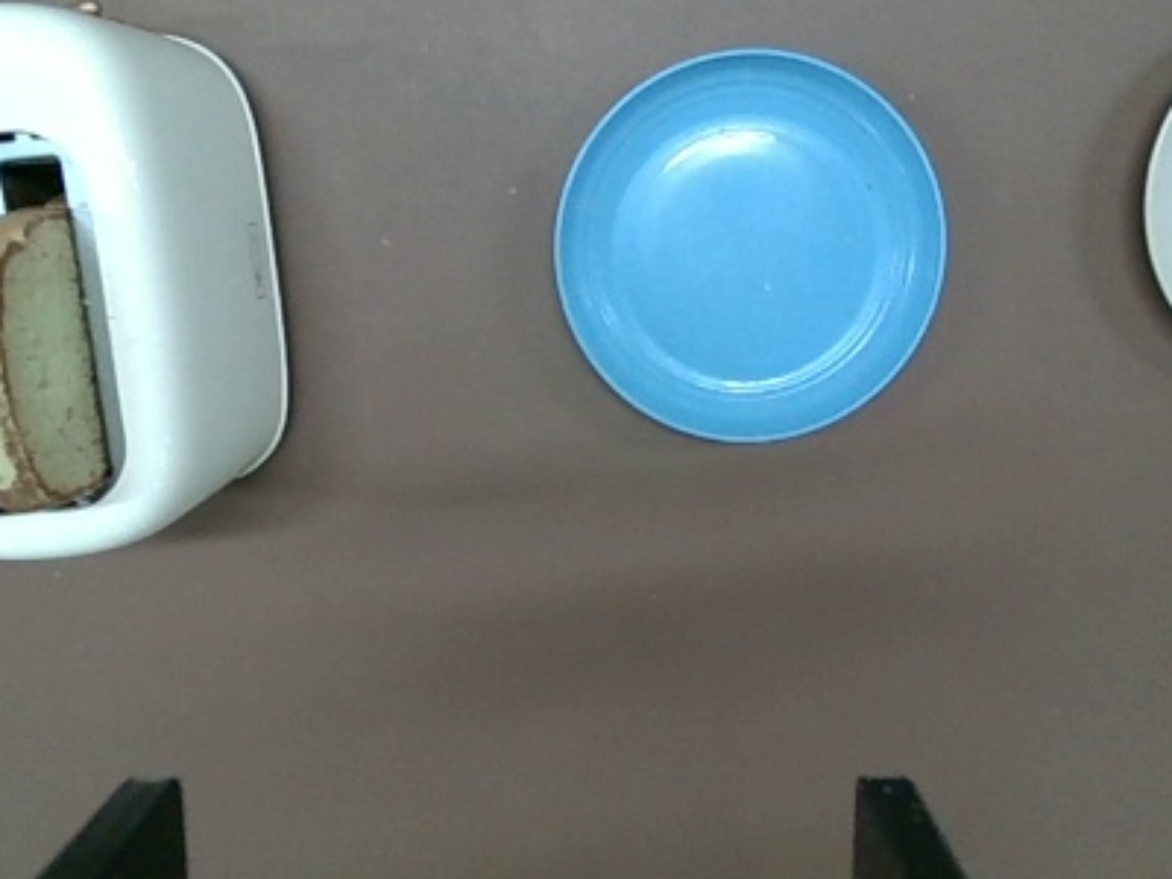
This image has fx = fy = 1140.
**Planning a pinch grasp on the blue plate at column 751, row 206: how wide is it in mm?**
197 millimetres

